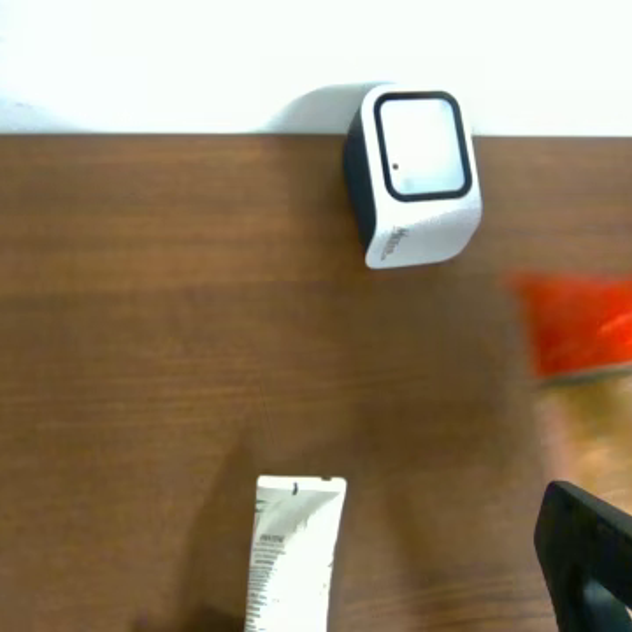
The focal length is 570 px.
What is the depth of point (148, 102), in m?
0.476
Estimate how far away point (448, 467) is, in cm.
42.3
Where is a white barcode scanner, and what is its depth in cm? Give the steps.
Location: (409, 151)
Endpoints: (394, 84), (427, 262)
Apparent span = sqrt((427 - 394)^2 + (262 - 84)^2) = 181 px
Real span ≈ 14.6 cm
Depth = focal length * real span / apparent span = 570 * 14.6 / 181 = 46.0 cm
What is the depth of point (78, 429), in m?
0.391
